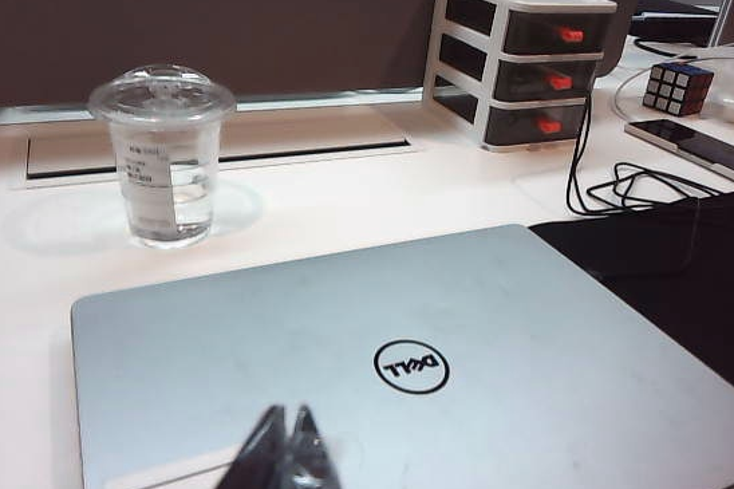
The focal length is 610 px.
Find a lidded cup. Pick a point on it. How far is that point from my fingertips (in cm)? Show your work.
Where the fingertips would meet: pixel (289, 430), depth: about 9.5 cm
Lidded cup: pixel (164, 158), depth: about 40.1 cm
Forward = object depth - fingertip depth = 40.1 - 9.5 = 30.6 cm
Right of the fingertips: about -11.3 cm
Down from the fingertips: about -5.6 cm
Total distance = sqrt(forward^2 + right^2 + down^2) = sqrt(30.6^2 + (-11.3)^2 + (-5.6)^2) = 33.1 cm
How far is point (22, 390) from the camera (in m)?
0.31
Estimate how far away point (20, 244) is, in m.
0.43
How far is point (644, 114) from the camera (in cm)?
82.3
